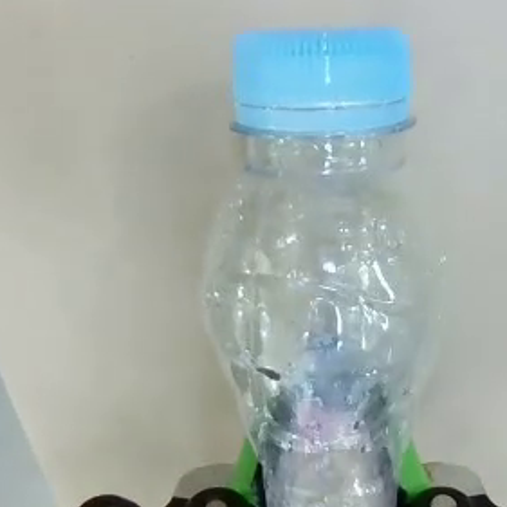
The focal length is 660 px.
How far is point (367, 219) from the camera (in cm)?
10.3
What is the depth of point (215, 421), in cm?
17.7
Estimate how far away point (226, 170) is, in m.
0.152
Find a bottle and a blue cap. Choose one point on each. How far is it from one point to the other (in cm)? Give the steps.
Bottle: at (316, 294), depth ≈ 10.2 cm
Blue cap: at (309, 80), depth ≈ 9.9 cm
Offset across the image ≈ 3.3 cm
Depth offset = 10.2 - 9.9 = 0.3 cm
Distance = √(offset across the image² + depth offset²) = √(3.3² + 0.3²) = 3.3 cm
